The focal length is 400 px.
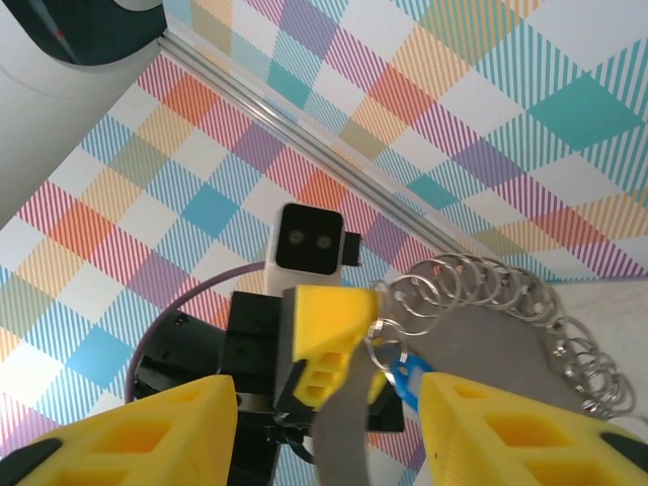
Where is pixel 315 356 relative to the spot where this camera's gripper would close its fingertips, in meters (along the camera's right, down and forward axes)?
(-0.003, 0.010, 0.068)

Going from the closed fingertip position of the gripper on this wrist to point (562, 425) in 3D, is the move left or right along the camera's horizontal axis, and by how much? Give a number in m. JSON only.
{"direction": "right", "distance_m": 0.039}

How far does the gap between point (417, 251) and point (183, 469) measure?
35.36 inches

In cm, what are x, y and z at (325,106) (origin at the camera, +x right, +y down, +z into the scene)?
(1.2, -25.8, 74.6)

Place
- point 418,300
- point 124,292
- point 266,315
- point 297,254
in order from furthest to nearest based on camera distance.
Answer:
point 124,292
point 297,254
point 266,315
point 418,300

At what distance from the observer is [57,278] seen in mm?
747

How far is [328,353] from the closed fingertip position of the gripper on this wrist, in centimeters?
6.9

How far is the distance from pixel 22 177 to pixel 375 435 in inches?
101.16

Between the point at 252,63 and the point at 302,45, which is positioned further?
the point at 252,63

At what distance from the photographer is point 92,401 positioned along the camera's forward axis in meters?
0.73

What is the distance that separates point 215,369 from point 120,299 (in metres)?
0.60

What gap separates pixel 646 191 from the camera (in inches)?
19.64

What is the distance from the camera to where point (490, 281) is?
144mm

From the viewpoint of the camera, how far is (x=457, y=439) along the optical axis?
0.224ft

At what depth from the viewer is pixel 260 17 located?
0.63 m

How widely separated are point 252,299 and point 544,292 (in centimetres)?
14.4

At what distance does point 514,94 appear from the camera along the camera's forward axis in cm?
48.8

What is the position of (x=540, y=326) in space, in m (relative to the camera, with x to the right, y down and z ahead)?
(0.079, 0.029, 0.140)

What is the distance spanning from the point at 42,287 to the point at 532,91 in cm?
86.0

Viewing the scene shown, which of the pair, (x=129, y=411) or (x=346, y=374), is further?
(x=346, y=374)

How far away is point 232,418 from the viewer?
0.09 meters

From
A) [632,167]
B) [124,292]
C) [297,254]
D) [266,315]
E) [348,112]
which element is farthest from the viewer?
[124,292]

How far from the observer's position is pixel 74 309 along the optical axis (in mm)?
747

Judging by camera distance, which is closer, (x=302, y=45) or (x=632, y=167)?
(x=632, y=167)

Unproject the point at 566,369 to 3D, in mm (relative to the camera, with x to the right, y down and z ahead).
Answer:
(86, 43, 137)

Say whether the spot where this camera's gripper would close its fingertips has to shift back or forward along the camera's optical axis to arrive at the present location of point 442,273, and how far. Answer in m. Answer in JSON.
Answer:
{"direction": "forward", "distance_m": 0.055}

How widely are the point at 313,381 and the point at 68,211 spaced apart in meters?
0.78
